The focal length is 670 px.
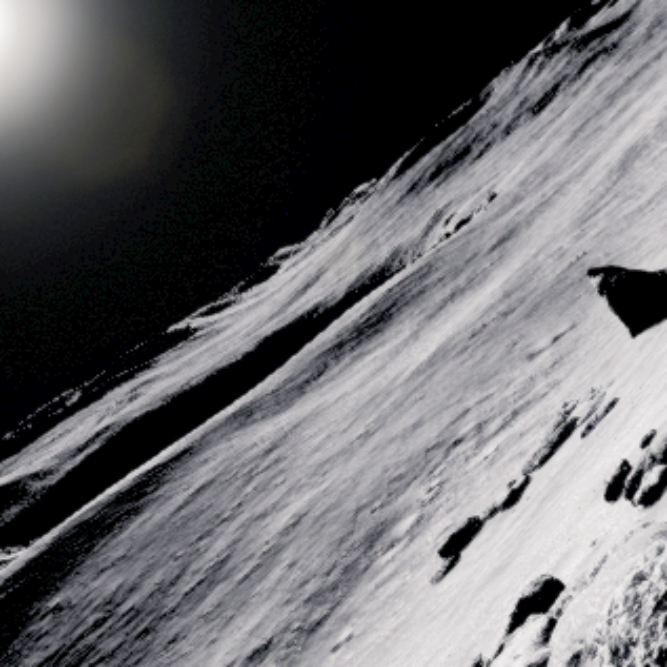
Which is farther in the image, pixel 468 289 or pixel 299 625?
pixel 468 289

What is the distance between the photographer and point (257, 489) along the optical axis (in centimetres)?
4065

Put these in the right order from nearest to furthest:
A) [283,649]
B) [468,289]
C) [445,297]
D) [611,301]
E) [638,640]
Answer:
[638,640]
[611,301]
[283,649]
[468,289]
[445,297]

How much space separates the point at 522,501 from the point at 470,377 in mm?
14604

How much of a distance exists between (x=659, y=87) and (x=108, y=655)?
72.0 meters

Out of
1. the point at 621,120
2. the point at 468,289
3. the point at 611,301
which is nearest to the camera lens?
the point at 611,301

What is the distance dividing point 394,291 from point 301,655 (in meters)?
57.9

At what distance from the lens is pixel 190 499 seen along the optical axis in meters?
49.9

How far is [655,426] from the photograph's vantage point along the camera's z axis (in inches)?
353

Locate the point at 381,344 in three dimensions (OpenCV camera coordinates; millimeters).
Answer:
(4602, 867, 59607)

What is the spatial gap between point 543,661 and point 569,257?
30710mm

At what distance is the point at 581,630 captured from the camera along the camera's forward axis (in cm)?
438

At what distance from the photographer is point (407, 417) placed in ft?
99.3

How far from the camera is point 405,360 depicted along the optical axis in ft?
142

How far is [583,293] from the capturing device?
26653 millimetres

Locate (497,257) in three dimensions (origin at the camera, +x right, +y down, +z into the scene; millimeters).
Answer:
(14477, -6648, 56968)

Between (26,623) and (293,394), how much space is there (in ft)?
84.5

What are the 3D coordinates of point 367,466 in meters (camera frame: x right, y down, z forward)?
(1.62, 5.67, 29.22)

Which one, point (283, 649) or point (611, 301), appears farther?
point (283, 649)

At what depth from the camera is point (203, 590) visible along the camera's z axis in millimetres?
33306

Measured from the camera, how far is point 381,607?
17.7 metres

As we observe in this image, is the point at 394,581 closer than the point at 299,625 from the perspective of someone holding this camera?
Yes

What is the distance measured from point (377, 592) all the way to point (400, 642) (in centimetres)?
490
